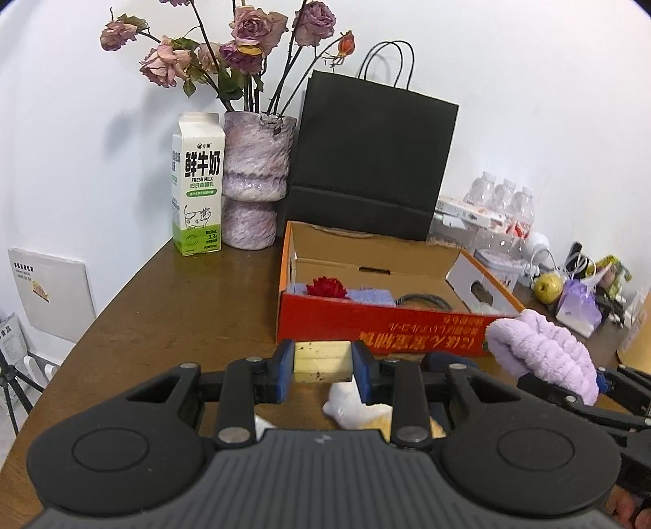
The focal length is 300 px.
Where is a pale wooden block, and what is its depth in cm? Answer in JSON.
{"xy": [322, 361], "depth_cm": 13.4}
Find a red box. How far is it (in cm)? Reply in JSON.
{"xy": [366, 322], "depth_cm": 31.1}
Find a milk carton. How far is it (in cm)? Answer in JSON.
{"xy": [198, 183], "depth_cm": 43.1}
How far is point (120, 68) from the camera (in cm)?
44.3
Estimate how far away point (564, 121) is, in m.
0.51
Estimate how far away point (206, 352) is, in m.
0.29
